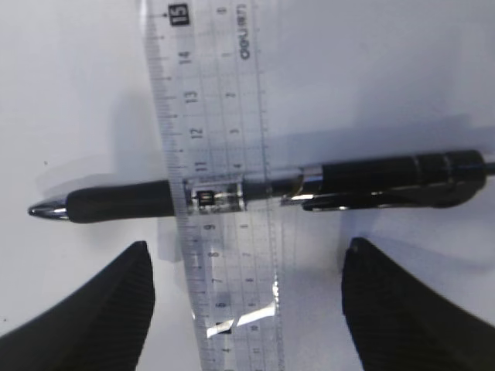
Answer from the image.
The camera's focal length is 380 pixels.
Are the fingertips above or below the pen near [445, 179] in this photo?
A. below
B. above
A
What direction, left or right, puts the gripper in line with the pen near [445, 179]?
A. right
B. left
A
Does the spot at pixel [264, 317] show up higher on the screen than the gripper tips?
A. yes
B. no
B
